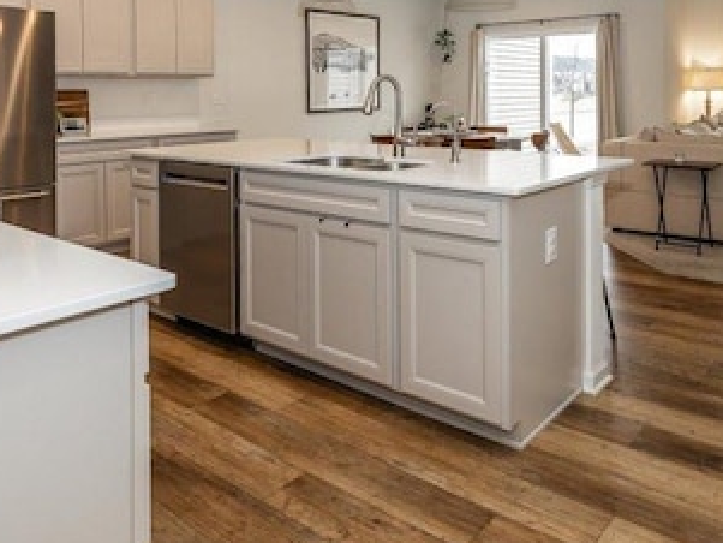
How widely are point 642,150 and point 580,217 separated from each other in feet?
11.4

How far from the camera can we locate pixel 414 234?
2.86 meters

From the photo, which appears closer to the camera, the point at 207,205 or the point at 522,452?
the point at 522,452

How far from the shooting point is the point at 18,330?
3.65ft

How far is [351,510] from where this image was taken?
2332 millimetres

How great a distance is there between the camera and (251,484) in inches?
98.8

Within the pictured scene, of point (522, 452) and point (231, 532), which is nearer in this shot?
point (231, 532)

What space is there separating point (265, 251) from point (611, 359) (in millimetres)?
1641

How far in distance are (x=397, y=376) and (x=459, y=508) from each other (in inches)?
29.5

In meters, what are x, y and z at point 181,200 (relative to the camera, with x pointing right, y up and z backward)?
(-0.88, 0.35, -3.97)

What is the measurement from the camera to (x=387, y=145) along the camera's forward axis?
448 centimetres

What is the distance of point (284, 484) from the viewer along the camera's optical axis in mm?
2502

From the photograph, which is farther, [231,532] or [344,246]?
[344,246]

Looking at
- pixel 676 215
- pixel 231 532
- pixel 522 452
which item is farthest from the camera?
pixel 676 215

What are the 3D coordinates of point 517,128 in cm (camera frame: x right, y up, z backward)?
(190, 173, -937)

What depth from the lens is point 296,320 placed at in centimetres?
340

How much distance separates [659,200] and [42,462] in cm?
571

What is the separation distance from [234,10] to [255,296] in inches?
166

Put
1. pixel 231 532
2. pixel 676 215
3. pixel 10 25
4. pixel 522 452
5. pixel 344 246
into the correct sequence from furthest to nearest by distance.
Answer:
1. pixel 676 215
2. pixel 10 25
3. pixel 344 246
4. pixel 522 452
5. pixel 231 532

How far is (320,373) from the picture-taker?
3.42 meters

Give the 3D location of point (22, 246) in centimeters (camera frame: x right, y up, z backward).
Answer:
(-65, 5, -158)

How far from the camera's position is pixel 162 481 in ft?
8.35

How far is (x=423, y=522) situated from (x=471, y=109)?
7.72 m
